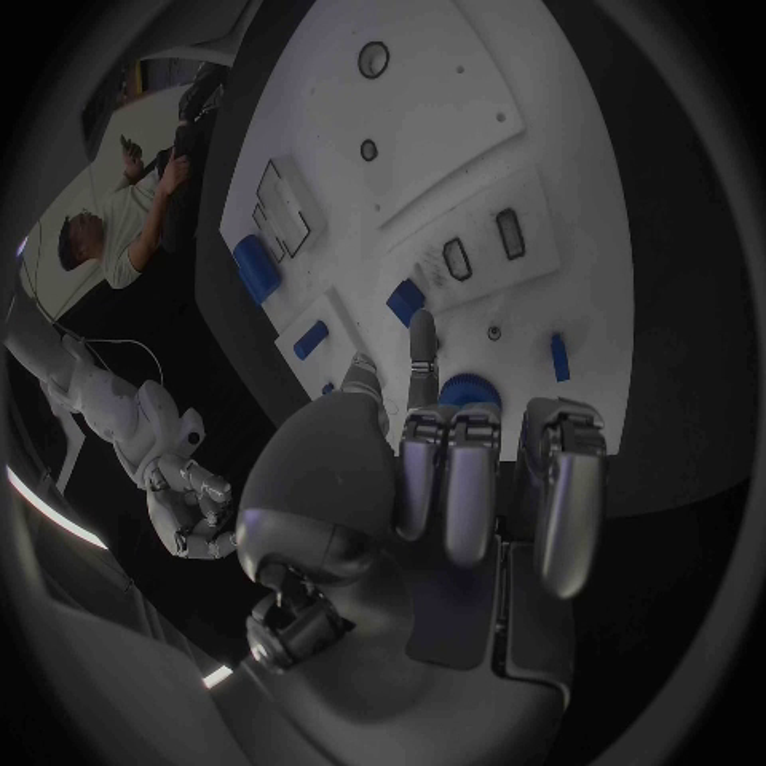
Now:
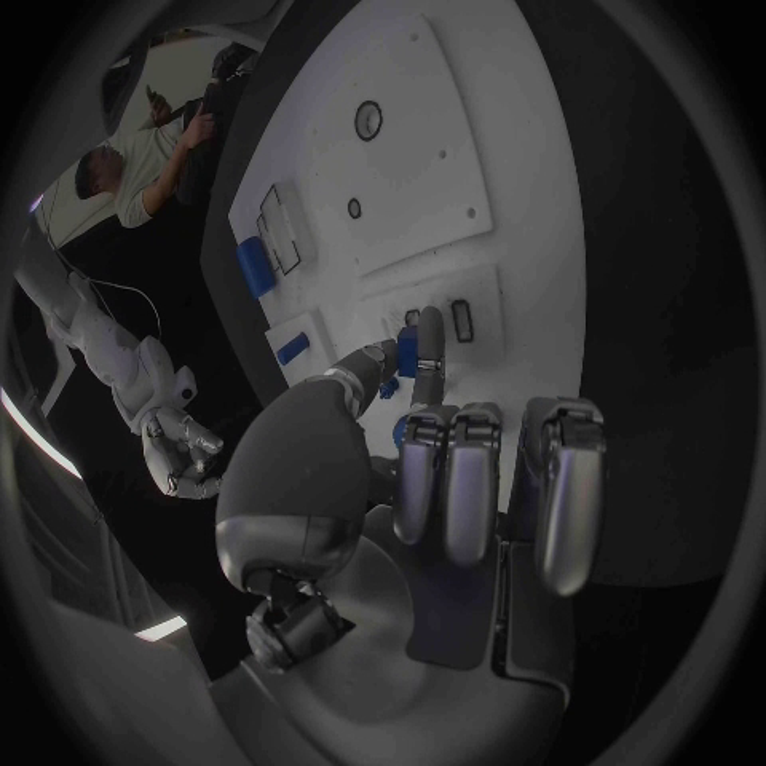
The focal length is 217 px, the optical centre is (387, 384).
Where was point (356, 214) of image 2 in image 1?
[371, 156]
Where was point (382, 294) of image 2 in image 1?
[412, 235]
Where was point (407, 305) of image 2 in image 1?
[444, 237]
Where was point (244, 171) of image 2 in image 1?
[233, 174]
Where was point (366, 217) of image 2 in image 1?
[383, 156]
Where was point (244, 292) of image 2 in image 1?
[245, 309]
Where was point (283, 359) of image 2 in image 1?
[301, 353]
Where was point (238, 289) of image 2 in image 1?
[239, 309]
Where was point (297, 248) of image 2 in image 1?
[305, 218]
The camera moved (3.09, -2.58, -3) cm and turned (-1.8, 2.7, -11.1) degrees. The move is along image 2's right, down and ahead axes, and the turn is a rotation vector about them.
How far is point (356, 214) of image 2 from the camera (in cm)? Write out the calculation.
In image 1: (371, 156)
Lens distortion: too large to triangulate
Depth: about 14.0 cm
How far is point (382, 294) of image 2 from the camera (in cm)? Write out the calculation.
In image 1: (412, 235)
Lens distortion: too large to triangulate
Depth: about 16.4 cm
